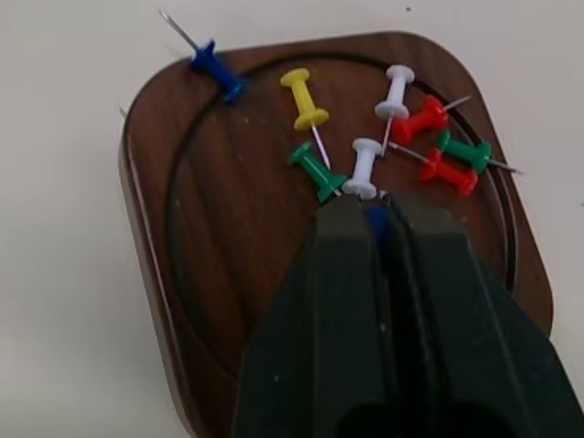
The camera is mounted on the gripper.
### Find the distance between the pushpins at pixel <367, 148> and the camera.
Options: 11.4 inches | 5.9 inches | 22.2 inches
5.9 inches

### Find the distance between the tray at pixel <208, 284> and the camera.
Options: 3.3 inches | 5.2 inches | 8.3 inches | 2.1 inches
5.2 inches

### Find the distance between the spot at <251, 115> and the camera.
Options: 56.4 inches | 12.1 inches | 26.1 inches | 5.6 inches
5.6 inches

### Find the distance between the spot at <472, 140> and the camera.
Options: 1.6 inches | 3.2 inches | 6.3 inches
6.3 inches

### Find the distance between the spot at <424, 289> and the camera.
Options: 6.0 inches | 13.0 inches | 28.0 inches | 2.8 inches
2.8 inches

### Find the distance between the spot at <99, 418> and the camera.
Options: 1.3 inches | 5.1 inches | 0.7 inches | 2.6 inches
5.1 inches

